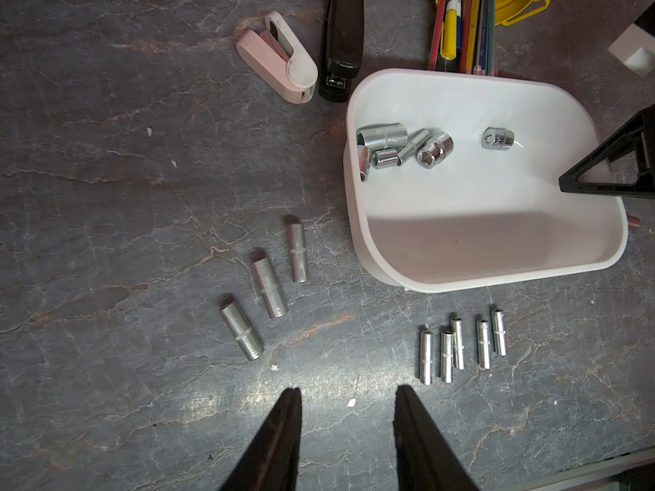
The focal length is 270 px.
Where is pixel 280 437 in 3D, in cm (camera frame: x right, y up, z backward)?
(-1.2, -4.6, -7.2)

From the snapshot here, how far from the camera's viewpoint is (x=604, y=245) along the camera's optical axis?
23.6cm

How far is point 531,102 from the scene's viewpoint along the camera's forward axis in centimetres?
25.2

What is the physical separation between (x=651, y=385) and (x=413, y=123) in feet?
1.521

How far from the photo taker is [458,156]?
0.933 feet

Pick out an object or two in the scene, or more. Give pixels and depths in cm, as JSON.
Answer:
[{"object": "lone socket", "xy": [498, 138], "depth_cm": 27.9}]

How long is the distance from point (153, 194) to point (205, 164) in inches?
1.81

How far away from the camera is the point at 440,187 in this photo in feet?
0.917

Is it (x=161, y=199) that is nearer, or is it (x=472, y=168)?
(x=161, y=199)

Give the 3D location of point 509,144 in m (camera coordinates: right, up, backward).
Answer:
(0.199, 0.104, -0.286)

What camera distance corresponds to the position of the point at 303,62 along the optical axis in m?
0.231

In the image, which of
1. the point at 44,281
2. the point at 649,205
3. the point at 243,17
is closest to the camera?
the point at 44,281

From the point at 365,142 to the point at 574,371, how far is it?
361 millimetres

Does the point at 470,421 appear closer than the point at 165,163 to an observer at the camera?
No

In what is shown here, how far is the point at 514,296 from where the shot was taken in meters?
0.300

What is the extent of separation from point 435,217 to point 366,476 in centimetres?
24.6

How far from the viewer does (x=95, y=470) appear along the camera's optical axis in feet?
0.730

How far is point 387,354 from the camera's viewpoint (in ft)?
0.884
